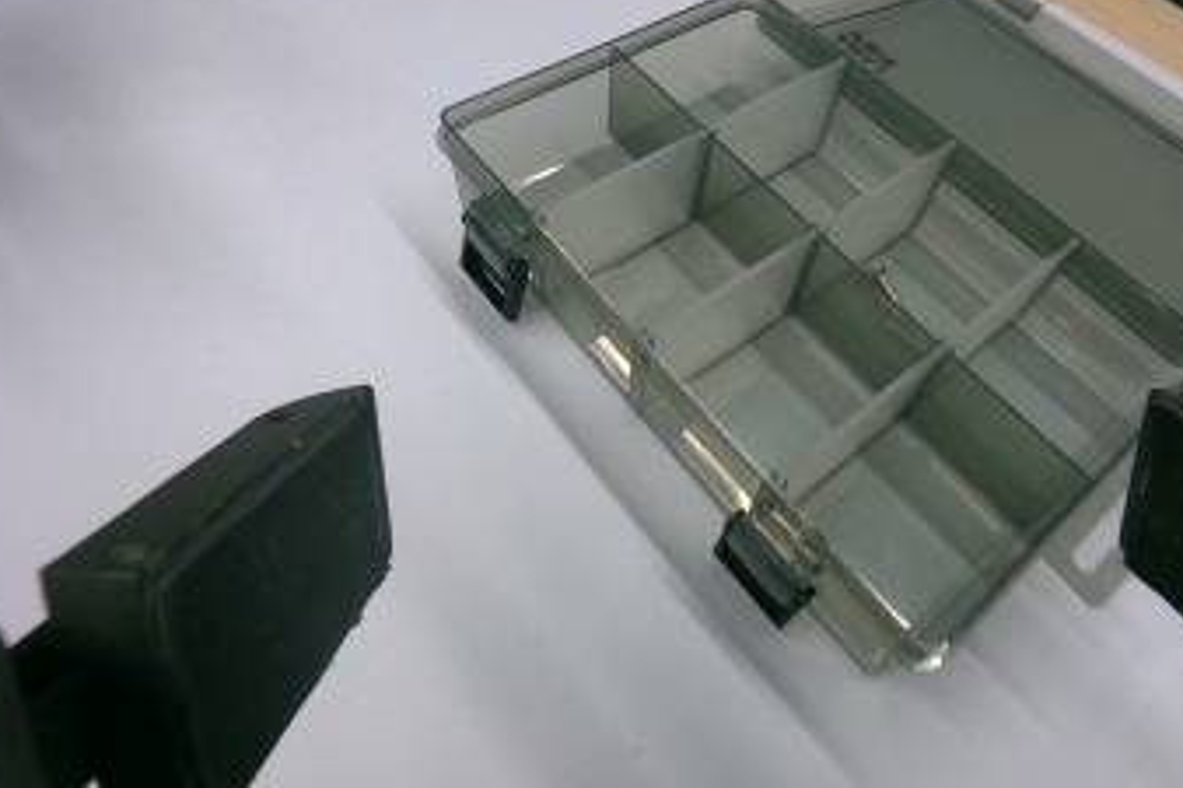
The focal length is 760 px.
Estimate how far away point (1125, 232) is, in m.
0.278
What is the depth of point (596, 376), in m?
0.229
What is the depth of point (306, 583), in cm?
7.2
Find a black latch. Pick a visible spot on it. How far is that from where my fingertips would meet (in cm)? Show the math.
Where the fingertips would meet: pixel (748, 411), depth: about 11.2 cm
Black latch: pixel (768, 579), depth: about 17.8 cm
Forward = object depth - fingertip depth = 17.8 - 11.2 = 6.6 cm
Right of the fingertips: about 1.0 cm
Down from the fingertips: about 4.3 cm
Total distance = sqrt(forward^2 + right^2 + down^2) = sqrt(6.6^2 + 1.0^2 + 4.3^2) = 7.9 cm
